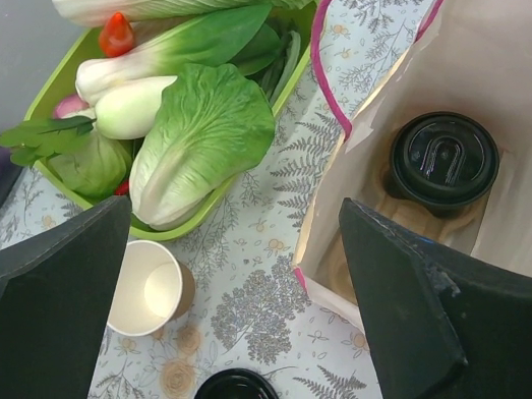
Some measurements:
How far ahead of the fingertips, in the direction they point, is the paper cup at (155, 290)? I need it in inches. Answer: 3.8
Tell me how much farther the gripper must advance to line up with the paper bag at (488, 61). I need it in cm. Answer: 16.0
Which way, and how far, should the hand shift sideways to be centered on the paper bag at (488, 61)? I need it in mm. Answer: 185 right
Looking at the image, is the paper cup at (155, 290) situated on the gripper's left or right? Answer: left
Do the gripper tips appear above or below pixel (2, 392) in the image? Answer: above
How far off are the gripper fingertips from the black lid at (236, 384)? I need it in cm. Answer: 31.7
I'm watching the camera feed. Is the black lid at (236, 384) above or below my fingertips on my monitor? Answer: below
